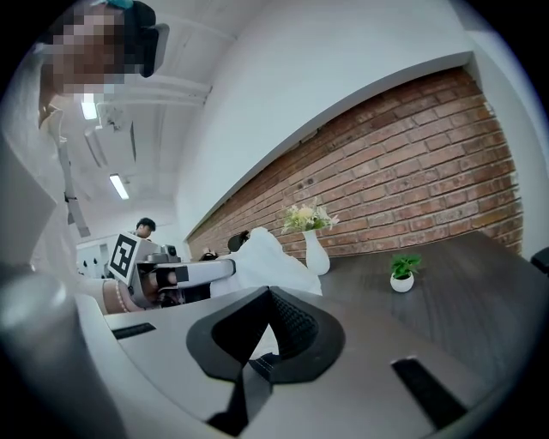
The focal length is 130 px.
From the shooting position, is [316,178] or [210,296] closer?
[210,296]

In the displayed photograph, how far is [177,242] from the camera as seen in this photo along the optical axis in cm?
297.6

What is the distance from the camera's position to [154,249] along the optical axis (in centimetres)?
16.3

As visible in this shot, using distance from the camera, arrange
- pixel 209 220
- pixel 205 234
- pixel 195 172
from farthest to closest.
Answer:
1. pixel 205 234
2. pixel 209 220
3. pixel 195 172

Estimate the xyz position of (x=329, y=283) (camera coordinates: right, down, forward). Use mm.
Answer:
(218, 225, 437)

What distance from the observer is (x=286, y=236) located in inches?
34.92

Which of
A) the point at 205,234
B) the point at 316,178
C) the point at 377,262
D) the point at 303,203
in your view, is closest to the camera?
the point at 377,262

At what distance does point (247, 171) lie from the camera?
83.7cm

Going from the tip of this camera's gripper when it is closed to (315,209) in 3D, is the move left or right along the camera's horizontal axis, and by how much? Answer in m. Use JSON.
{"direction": "right", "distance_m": 0.192}

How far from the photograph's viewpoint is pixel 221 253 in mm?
1769

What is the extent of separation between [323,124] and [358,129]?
18.1cm

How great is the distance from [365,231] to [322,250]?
241 mm

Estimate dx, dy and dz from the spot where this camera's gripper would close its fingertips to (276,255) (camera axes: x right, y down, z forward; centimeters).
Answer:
(1.3, -1.2, 5.8)

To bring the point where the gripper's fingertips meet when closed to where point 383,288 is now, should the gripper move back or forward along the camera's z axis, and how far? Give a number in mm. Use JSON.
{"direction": "forward", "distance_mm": 174}

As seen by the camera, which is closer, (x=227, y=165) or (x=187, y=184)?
(x=227, y=165)

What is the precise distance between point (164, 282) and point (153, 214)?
3844mm

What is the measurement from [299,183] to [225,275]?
2.289ft

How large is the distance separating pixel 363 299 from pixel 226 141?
128.1cm

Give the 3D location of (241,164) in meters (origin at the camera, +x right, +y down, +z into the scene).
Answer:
(-0.216, -0.425, 0.866)

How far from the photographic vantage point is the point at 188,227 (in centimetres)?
230.2

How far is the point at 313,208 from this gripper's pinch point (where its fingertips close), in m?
0.484

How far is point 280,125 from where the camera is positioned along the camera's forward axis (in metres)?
0.590

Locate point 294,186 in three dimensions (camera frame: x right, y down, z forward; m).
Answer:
(0.140, -0.227, 0.770)

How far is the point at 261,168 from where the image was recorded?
843mm

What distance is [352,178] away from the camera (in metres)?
0.537

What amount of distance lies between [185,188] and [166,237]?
1.717 m
